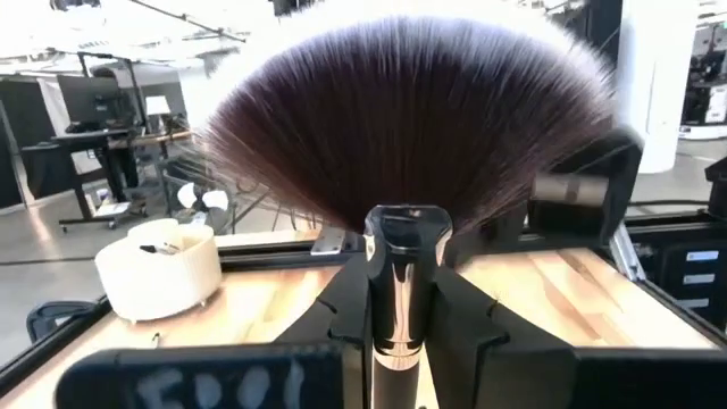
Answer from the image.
Give the pixel coordinates of the fan brush. x=400, y=135
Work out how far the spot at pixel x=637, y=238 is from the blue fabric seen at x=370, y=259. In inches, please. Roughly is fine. I can't spot any blue fabric.
How far off is the spot at pixel x=610, y=165 from whoever took this picture (inches)? Roughly is fine. 7 in.
